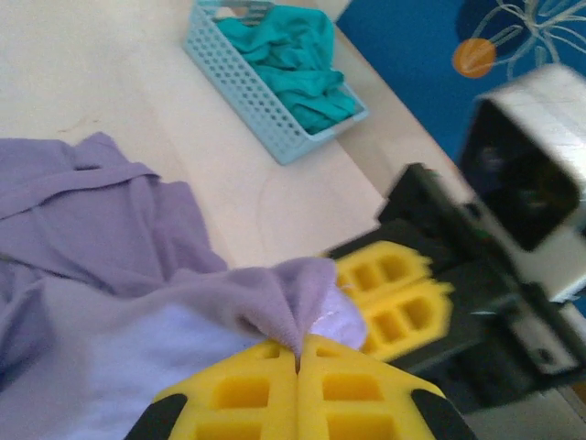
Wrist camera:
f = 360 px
point <393, 333> camera depth - 0.126 m.
point <260, 313> z distance from camera - 0.083 m.
point <362, 326> camera range - 0.121 m.
depth at point <160, 134> - 0.488 m.
viewer distance to point <247, 198> - 0.517 m.
depth reading for point <237, 154> - 0.550 m.
measured depth of point <253, 180> - 0.541 m.
